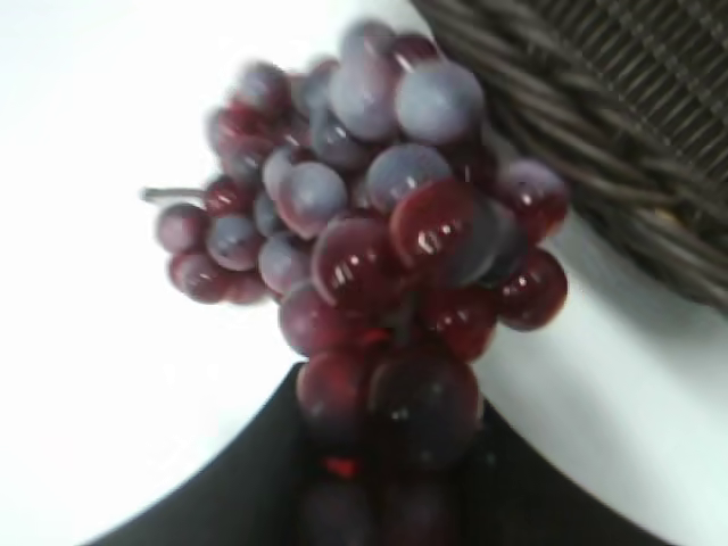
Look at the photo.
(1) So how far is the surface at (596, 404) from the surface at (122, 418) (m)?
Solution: 0.172
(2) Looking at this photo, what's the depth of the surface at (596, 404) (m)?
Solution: 0.201
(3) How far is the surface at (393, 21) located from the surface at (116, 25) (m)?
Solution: 0.108
